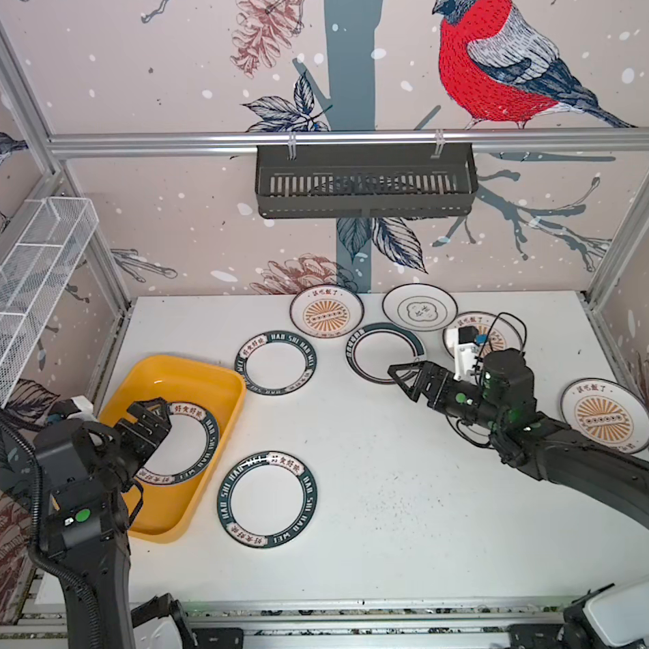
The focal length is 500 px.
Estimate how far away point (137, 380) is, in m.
1.009
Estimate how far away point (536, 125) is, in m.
0.943
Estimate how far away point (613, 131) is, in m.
0.945
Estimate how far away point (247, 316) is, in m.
1.225
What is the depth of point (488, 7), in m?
0.810
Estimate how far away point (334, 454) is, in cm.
95.6
